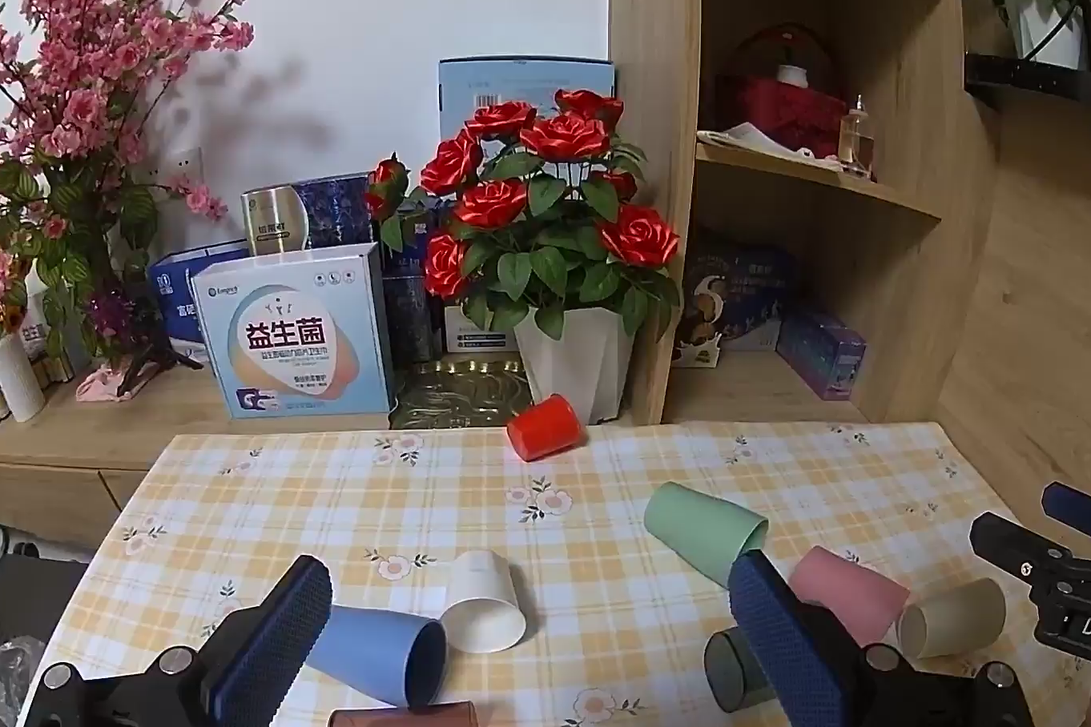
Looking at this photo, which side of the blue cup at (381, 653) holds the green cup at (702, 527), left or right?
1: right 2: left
1
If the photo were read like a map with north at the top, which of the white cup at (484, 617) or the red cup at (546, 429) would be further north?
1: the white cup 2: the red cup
2
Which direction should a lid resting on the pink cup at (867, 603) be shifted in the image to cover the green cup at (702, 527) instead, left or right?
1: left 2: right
1
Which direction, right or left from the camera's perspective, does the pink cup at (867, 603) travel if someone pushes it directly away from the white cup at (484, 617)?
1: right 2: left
1
